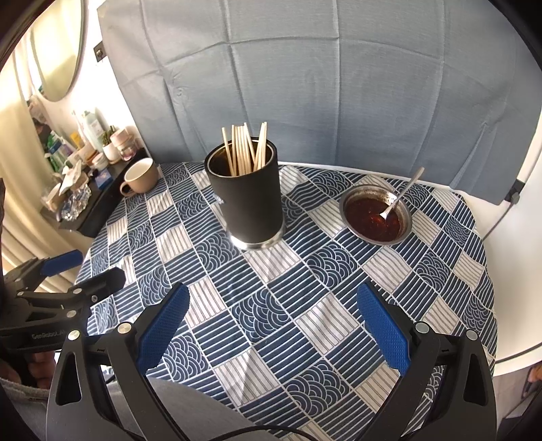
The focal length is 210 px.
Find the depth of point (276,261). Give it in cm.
35.4 cm
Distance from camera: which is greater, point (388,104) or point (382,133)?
point (382,133)
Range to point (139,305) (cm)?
31.8 cm
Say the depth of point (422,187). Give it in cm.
41.2 cm
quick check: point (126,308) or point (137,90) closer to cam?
point (126,308)
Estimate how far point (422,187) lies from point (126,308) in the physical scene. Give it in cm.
71.7 cm
